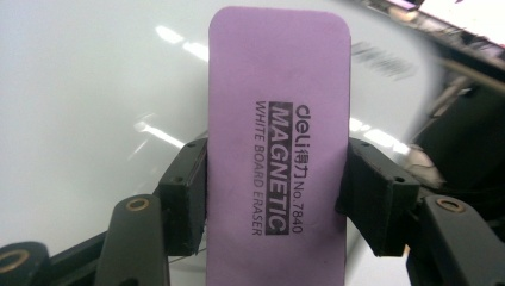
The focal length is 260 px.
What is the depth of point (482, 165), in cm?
161.2
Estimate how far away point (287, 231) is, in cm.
8.7
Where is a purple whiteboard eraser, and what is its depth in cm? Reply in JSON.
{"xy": [281, 49], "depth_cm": 8.4}
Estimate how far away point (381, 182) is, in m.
0.069
